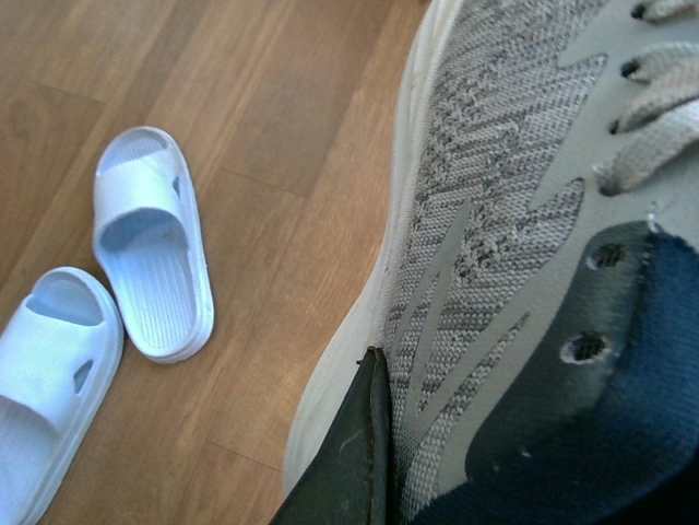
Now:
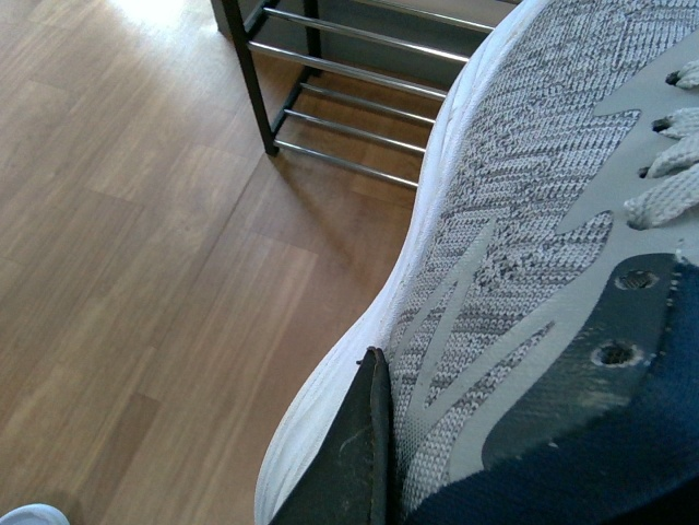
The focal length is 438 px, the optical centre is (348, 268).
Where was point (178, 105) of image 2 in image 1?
out of view
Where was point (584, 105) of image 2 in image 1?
moved
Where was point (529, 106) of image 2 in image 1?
moved
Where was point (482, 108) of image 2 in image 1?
moved
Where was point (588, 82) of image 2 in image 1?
moved
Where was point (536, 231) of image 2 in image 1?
moved
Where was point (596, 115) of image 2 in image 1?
moved
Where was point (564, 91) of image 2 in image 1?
moved
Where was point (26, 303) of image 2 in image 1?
out of view
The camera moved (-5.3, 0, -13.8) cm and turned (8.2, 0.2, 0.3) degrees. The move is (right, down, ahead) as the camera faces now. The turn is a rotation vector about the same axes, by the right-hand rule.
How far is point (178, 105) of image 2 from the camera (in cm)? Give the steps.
In image 1: out of view, so can't triangulate
Estimated depth ≈ 86.7 cm
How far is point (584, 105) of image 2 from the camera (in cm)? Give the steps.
In image 1: it moved, so can't triangulate
Estimated depth ≈ 9.9 cm
